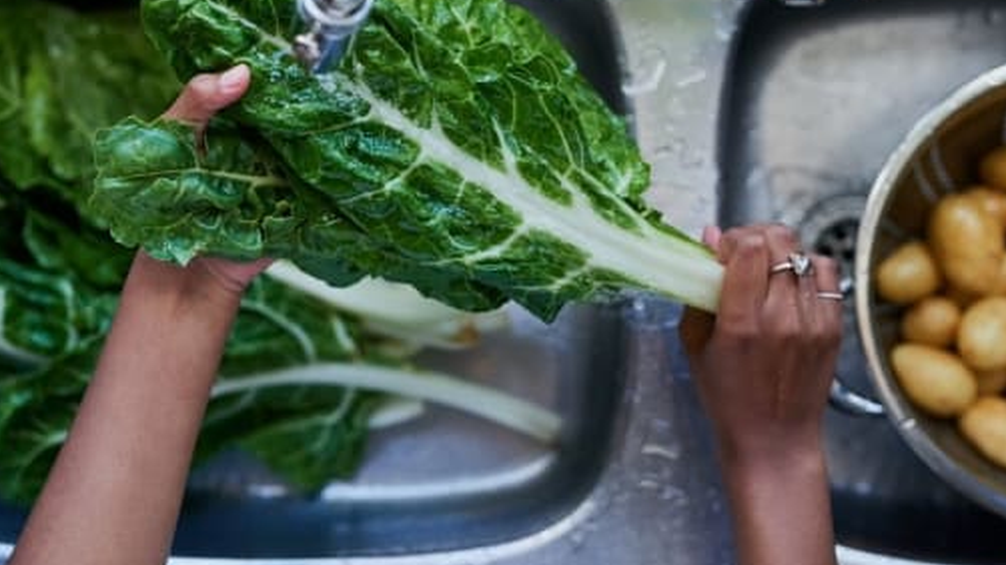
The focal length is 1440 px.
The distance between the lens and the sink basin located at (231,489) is 0.860 meters.
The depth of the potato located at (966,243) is 0.749 meters.
